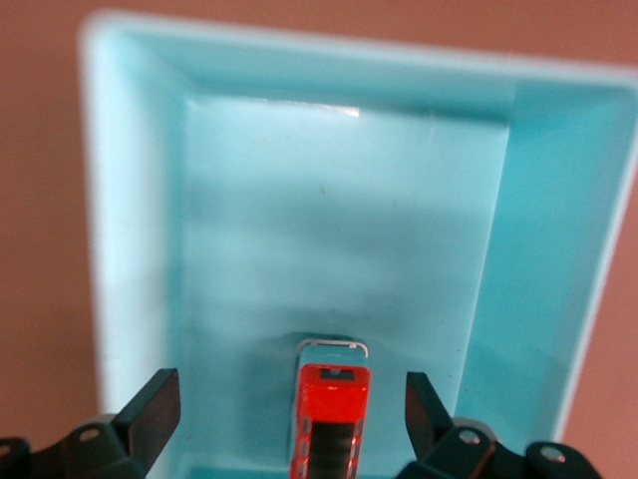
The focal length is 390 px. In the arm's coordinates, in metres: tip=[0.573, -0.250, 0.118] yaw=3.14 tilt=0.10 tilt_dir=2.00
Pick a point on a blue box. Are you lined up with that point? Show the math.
Blue box: at (420, 202)
Spot straight below the gripper: (297, 287)
Offset right in the picture ≈ 0.089 m
Offset up in the picture ≈ 0.061 m
Picture right, in the arm's axes = (cos(yaw), sin(yaw)) = (cos(3.14), sin(3.14)) = (-1.000, 0.002)
Picture up, in the arm's axes = (-sin(yaw), cos(yaw)) = (-0.002, -1.000)
Move = offset right * picture right + offset up * picture up = 0.089 * (-1.000, 0.002) + 0.061 * (-0.002, -1.000) = (-0.089, -0.061) m
Goal = tip + move = (0.573, -0.250) + (-0.089, -0.061) = (0.484, -0.311) m
Distance to move = sqrt((-0.089)^2 + (-0.061)^2) = 0.108 m
Lined up (within 0.02 m)? 0.108 >= 0.02, so no
